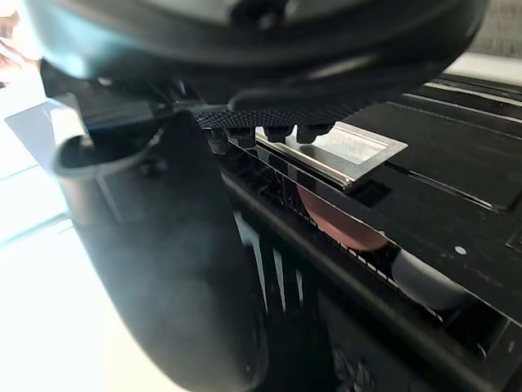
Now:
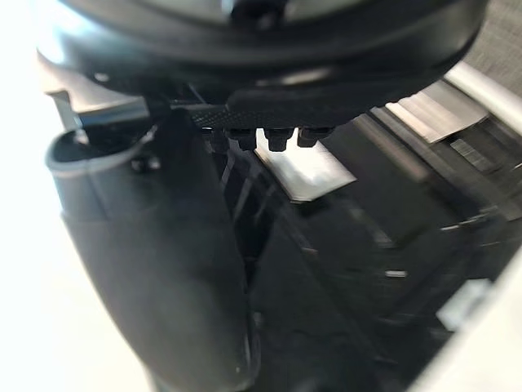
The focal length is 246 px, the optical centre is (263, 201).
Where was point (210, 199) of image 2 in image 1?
on the gripper
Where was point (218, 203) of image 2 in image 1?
on the gripper
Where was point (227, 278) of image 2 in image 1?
on the gripper
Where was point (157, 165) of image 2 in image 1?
on the gripper
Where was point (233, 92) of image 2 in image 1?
on the gripper
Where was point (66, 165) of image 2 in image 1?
on the gripper
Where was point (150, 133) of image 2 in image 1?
on the gripper
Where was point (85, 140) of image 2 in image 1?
on the gripper
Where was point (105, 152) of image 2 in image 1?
on the gripper
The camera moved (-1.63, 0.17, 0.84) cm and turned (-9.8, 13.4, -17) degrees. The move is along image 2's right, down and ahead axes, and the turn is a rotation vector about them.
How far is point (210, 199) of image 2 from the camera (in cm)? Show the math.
Same point in image 1: it moves with the camera, so can't triangulate
Depth by eye ≈ 5.8 cm
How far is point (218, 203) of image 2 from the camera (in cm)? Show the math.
Same point in image 1: it moves with the camera, so can't triangulate
Depth by eye ≈ 6.1 cm
